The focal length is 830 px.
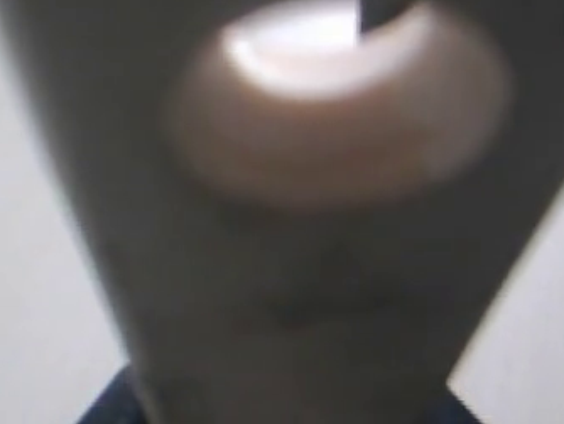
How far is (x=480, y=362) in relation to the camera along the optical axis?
37.4cm

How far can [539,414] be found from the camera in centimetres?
36.1

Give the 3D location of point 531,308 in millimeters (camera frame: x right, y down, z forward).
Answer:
(117, 45, 398)

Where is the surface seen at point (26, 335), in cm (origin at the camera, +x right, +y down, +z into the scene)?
(-11.1, 5.3, 35.9)

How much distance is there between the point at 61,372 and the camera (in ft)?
1.15

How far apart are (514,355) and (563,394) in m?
0.03

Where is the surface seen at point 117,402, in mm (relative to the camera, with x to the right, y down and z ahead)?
(-20, 23, 102)

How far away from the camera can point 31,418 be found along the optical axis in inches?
13.19

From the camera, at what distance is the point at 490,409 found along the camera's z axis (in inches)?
14.16

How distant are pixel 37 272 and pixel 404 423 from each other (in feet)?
1.04

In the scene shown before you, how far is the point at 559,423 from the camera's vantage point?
0.36 metres

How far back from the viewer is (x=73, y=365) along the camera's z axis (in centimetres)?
35.2

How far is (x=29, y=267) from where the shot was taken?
0.38 m

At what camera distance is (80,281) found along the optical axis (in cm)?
38.0
